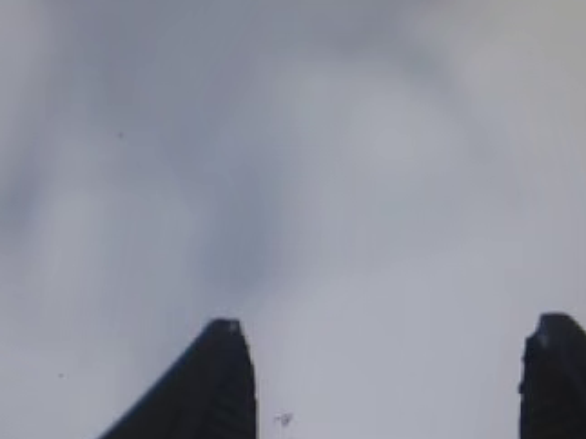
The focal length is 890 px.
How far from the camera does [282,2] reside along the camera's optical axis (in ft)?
1.288

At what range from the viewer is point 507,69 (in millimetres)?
394

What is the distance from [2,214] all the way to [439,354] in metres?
0.194

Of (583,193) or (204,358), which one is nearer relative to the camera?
(204,358)

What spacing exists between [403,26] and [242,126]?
0.085 metres

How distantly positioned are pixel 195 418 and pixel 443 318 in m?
0.309

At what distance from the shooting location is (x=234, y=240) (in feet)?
1.280

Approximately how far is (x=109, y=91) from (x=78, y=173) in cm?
3.7

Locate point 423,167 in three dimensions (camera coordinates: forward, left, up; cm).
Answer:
(39.3, -5.8, 2.3)

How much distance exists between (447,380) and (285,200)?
0.106 metres

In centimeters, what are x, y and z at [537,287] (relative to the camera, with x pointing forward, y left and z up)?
(39.3, -11.0, -3.1)

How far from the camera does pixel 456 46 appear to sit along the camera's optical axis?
39.4cm

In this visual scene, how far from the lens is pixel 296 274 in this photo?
0.390 m

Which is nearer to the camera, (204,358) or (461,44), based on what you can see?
(204,358)

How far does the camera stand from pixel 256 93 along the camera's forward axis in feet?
1.284

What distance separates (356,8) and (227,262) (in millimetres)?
126

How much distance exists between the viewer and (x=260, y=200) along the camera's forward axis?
39.1 centimetres

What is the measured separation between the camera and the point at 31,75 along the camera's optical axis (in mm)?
389

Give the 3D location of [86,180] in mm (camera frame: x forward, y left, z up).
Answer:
(389, 87, 17)

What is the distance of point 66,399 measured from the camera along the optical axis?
15.26 inches
